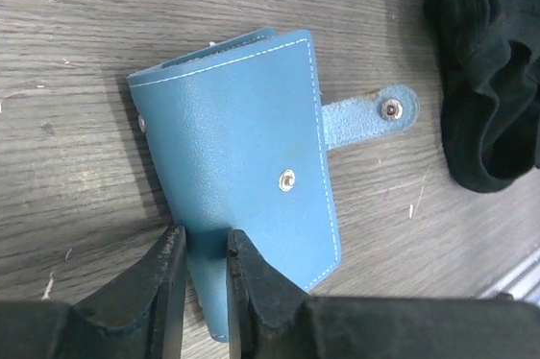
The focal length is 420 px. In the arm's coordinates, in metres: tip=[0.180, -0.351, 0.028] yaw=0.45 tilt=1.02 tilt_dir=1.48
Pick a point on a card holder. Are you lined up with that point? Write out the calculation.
Card holder: at (235, 150)
Spot straight below the gripper: (203, 240)
Error right in the image ~ 0.005 m
Error up in the image ~ 0.032 m
Image right, in the arm's axes = (cos(yaw), sin(yaw)) = (cos(0.45), sin(0.45)) = (0.900, 0.435)
Image up, in the arm's axes = (-sin(yaw), cos(yaw)) = (-0.435, 0.900)
Move = error right * image right + error up * image up = 0.005 * (0.900, 0.435) + 0.032 * (-0.435, 0.900) = (-0.009, 0.031) m
Goal = tip + move = (0.180, -0.351) + (-0.009, 0.031) = (0.171, -0.320) m
Distance to move = sqrt((-0.009)**2 + 0.031**2) = 0.032 m
Lined up (within 0.02 m)? 0.032 >= 0.02, so no
